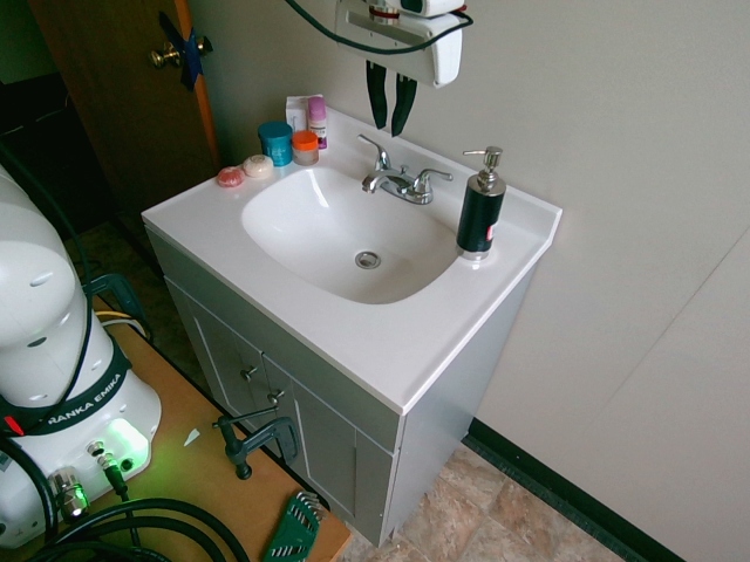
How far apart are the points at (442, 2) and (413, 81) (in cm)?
11.9
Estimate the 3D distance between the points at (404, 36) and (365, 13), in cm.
7.2
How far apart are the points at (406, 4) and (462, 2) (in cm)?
6.5
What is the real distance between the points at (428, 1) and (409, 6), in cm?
2.7
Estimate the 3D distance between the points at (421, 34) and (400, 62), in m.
0.048
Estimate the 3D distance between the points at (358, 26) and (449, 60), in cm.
14.8
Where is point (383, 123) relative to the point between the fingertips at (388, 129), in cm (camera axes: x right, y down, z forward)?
-0.7, -1.1, 0.6
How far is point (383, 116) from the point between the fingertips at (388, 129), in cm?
2.0
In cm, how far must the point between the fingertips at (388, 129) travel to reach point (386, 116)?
2.0
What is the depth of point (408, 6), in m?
0.513
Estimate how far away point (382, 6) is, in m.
0.544
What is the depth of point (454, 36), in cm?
52.8
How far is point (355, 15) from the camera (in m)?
0.602
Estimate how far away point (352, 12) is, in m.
0.603
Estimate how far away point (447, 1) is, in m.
0.503
